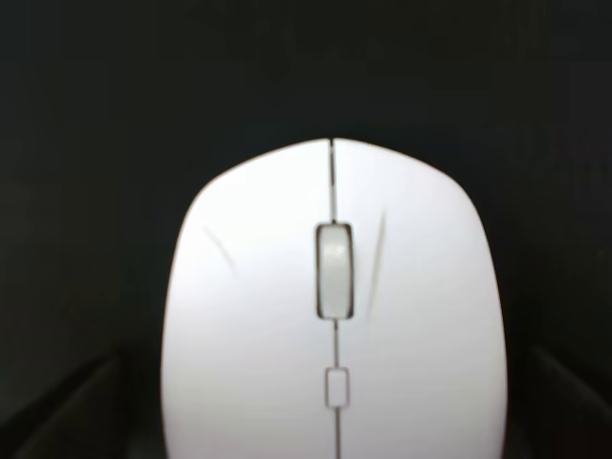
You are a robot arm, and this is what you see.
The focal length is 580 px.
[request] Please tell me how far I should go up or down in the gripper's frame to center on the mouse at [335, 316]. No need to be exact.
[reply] The gripper-frame vertical offset from the gripper line to the mouse at [335, 316] comes out to 2 cm up.
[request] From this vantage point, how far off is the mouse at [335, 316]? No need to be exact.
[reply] The distance from the camera to the mouse at [335, 316] is 10 cm.
